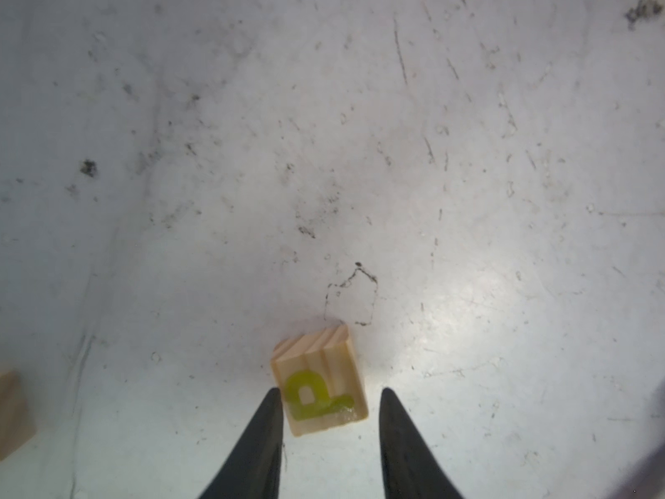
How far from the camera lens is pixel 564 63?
9.7cm

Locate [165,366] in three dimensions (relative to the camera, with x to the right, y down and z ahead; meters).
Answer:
(-0.069, 0.045, 0.117)

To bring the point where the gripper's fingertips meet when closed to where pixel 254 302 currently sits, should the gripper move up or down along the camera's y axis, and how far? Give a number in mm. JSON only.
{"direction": "up", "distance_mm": 30}

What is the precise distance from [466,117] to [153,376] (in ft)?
0.513

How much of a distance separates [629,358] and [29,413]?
0.830 feet

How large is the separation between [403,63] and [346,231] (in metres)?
0.059

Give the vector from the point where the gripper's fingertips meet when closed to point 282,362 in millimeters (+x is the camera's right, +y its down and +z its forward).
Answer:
(-18, -12, 4)

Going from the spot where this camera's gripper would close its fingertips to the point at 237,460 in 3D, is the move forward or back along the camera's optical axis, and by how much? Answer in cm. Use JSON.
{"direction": "back", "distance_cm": 3.0}

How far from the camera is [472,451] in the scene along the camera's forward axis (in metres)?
0.122

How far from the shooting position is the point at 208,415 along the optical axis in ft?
0.395

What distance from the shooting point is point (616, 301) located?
0.363ft

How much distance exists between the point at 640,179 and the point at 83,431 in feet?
0.803

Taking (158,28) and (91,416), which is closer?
(158,28)

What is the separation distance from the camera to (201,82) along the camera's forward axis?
0.100 meters

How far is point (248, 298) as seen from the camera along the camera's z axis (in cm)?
11.2

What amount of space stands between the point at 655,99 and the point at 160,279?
0.194 meters

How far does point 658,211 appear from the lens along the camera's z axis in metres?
0.105

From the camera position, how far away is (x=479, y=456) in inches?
4.82

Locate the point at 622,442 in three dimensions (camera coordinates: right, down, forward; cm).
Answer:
(12.5, 7.8, 12.1)

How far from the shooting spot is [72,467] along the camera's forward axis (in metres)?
0.126

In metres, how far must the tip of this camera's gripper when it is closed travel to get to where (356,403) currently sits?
0.009

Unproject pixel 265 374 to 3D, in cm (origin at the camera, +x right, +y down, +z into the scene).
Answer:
(-2.8, 4.8, 11.7)

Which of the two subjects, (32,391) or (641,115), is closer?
(641,115)

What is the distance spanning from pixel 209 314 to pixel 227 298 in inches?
0.41
